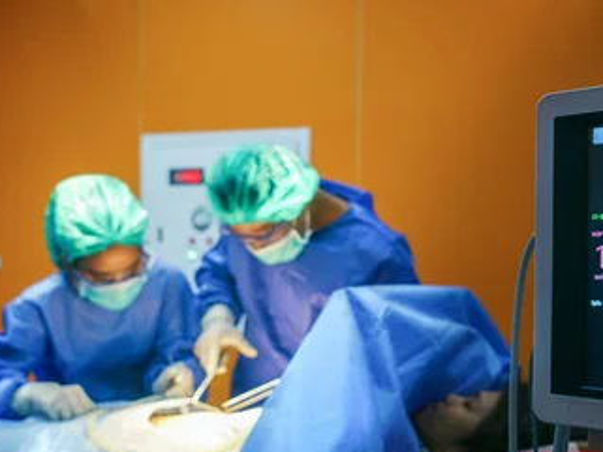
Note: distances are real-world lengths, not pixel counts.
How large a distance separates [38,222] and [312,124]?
1401 millimetres

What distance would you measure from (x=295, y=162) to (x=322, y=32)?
4.48 ft

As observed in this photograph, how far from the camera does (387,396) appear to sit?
4.96 ft

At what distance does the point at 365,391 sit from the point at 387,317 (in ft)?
0.69

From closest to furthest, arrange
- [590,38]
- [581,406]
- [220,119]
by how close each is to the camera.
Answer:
[581,406] → [590,38] → [220,119]

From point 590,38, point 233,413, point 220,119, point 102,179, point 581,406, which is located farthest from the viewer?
point 220,119

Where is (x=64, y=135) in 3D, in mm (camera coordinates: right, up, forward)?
(-1076, 416, 4226)

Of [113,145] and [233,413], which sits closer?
[233,413]

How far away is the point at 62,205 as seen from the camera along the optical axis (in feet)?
7.86

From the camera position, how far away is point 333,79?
3.70 meters

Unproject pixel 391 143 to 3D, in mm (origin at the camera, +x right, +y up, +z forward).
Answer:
(366, 335, 3608)

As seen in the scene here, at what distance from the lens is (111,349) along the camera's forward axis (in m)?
2.50

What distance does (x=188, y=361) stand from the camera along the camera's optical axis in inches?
96.7

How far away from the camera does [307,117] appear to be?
3.76m

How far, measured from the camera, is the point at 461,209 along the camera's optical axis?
3.48 meters

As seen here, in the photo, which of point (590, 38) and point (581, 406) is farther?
point (590, 38)

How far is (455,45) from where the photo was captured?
3473 millimetres

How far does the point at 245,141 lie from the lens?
3858mm

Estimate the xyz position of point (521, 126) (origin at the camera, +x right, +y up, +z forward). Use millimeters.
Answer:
(842, 381, 3358)

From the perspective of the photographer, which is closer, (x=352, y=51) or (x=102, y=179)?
(x=102, y=179)

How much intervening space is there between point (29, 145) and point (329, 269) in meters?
2.27

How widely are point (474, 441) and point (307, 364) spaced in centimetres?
46

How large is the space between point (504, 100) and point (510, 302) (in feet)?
2.56
